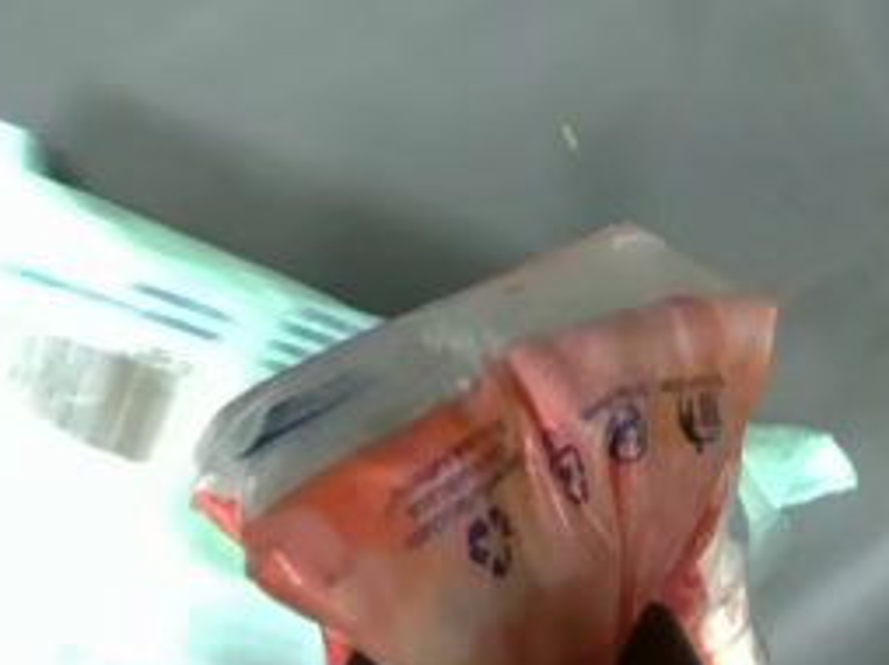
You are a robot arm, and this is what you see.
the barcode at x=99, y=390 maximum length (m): 0.021
